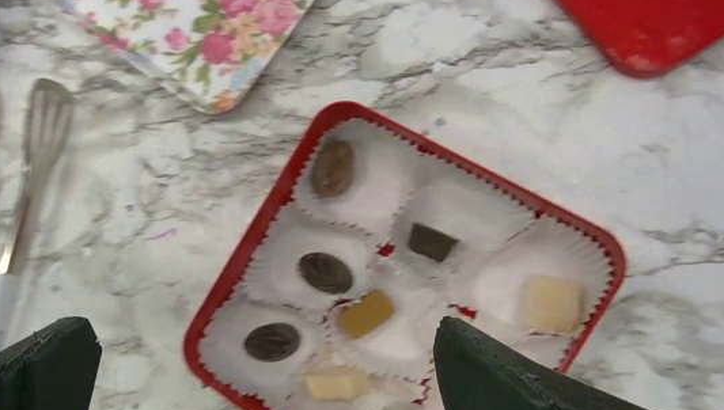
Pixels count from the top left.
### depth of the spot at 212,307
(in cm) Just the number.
34.8

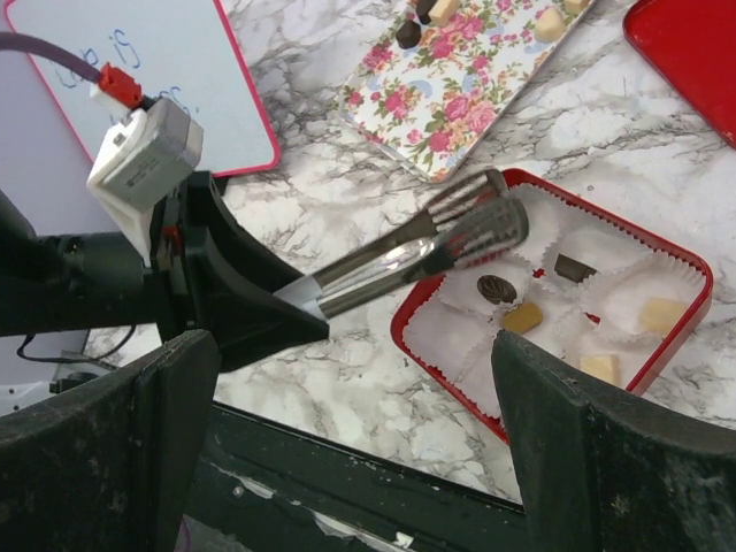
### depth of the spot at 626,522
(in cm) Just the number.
7.0

